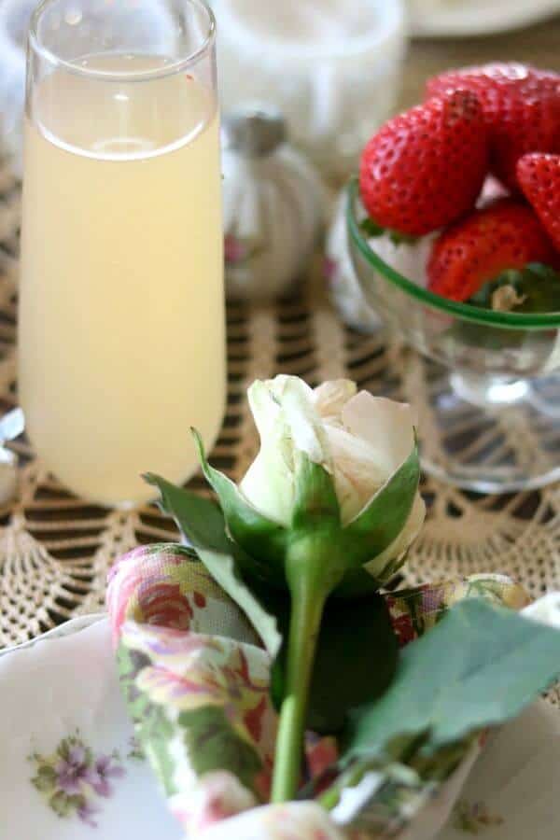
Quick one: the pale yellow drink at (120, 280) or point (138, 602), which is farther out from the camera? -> Farther: the pale yellow drink at (120, 280)
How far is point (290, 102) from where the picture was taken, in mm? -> Around 629 millimetres.
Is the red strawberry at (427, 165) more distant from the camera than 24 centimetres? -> Yes.
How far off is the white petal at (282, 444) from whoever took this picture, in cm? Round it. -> I'd estimate 38 centimetres.
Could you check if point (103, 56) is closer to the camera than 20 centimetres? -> No.
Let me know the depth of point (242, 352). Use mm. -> Estimated at 577 millimetres.
